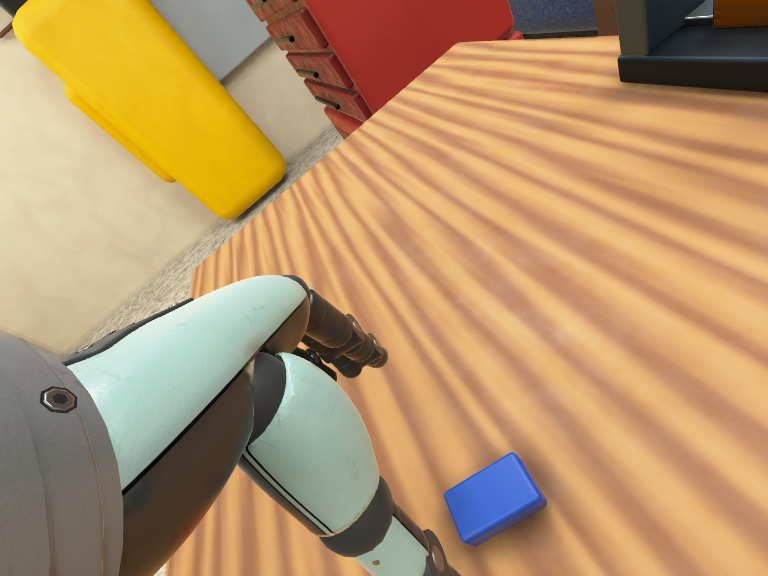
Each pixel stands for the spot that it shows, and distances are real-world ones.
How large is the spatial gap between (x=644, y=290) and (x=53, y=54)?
11.868ft

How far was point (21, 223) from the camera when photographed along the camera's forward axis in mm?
3272

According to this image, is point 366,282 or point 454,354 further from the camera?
point 366,282

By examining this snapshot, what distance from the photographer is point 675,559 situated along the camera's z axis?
163 mm

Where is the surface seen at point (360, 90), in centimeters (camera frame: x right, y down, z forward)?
(-7.4, -62.5, 116.0)

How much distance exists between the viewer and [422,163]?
1.651ft

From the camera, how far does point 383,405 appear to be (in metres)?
0.298

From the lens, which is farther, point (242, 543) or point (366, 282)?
point (366, 282)

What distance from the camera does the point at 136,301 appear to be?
12.393 ft

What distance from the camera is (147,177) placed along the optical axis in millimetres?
3449

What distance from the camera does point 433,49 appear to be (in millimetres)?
1156

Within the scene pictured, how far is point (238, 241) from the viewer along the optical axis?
709 mm

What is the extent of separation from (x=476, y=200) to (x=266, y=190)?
3.403 metres

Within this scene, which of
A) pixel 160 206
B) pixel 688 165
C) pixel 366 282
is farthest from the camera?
pixel 160 206

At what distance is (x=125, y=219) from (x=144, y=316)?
995 millimetres

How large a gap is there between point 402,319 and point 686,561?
0.235m

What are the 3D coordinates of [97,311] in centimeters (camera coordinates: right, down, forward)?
(-304.1, 24.9, 389.2)

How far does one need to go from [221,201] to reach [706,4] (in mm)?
3500

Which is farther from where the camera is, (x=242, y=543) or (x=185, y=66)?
(x=185, y=66)

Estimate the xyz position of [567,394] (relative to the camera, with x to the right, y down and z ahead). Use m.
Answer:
(0.114, 0.066, 0.228)

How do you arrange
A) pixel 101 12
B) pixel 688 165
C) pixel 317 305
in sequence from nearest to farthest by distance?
1. pixel 317 305
2. pixel 688 165
3. pixel 101 12

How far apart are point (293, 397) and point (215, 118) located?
137.05 inches

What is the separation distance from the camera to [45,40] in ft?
7.904
